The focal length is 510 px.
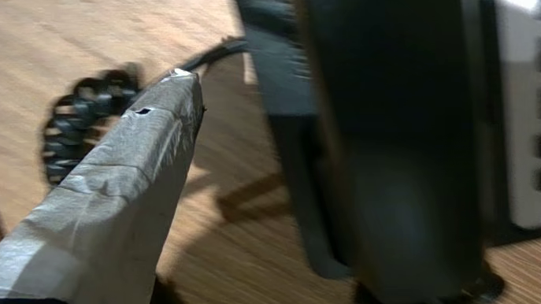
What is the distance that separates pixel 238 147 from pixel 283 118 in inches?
2.00

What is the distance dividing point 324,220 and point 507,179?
5.9 cm

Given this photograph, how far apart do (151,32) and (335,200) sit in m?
0.091

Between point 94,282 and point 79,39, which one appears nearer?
point 94,282

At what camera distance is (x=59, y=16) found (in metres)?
0.188

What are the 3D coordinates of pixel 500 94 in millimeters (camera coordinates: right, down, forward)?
(66, -16, 137)

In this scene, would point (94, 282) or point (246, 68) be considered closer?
point (94, 282)

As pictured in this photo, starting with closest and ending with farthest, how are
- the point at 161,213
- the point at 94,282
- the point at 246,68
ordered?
the point at 94,282
the point at 161,213
the point at 246,68

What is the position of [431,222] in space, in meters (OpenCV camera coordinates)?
(0.043, 0.018, 0.129)

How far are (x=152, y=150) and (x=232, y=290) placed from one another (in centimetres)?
12.5

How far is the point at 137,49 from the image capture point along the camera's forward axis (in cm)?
18.8

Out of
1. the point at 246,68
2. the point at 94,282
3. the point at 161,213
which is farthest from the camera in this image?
the point at 246,68

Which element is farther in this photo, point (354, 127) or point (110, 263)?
point (354, 127)

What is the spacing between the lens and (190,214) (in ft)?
0.687

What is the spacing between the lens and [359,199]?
0.128 m

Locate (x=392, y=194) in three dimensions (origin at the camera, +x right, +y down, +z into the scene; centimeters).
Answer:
(3.1, 1.1, 12.6)

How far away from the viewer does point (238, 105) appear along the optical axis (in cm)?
19.0

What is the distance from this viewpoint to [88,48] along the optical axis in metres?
0.191

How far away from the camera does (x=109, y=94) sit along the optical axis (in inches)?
7.25

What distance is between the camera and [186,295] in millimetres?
223

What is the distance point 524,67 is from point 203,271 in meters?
0.148

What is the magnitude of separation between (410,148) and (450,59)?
0.023 metres

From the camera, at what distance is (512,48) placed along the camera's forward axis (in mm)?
130
